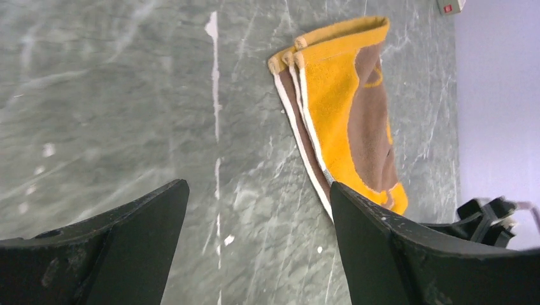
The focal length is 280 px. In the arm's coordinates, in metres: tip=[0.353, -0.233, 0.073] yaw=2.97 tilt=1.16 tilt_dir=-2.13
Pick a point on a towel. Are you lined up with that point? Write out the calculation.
Towel: pixel (326, 70)
Going straight down, the gripper lands at: (201, 186)
Gap right in the picture ≈ 0.102 m
Gap up in the picture ≈ 0.106 m
Picture right, in the arm's axes = (cos(yaw), sin(yaw)) = (cos(2.97), sin(2.97)) = (-0.985, 0.171)
Picture up, in the arm's axes = (-sin(yaw), cos(yaw)) = (-0.171, -0.985)
Move = gap right × picture right + gap up × picture up = 0.102 × (-0.985, 0.171) + 0.106 × (-0.171, -0.985) = (-0.119, -0.087) m
New position = tip + move = (0.353, -0.233) + (-0.119, -0.087) = (0.234, -0.320) m
Distance to move = √((-0.119)² + (-0.087)²) = 0.147 m
Lined up (within 0.02 m)? 0.147 ≥ 0.02, so no
